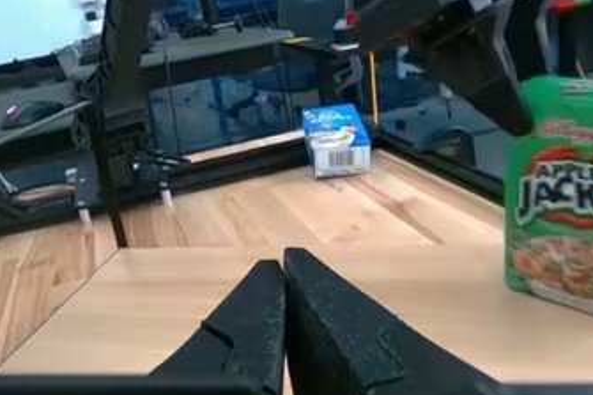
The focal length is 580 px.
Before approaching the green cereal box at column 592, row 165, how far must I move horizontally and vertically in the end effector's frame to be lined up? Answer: Move the gripper 18.4 cm right and 4.8 cm down.
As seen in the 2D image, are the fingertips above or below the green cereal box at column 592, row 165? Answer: In the 2D image, the fingertips are below the green cereal box at column 592, row 165.
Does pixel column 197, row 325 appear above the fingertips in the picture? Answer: No.
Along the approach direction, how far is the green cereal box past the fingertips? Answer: 19.7 cm or so.
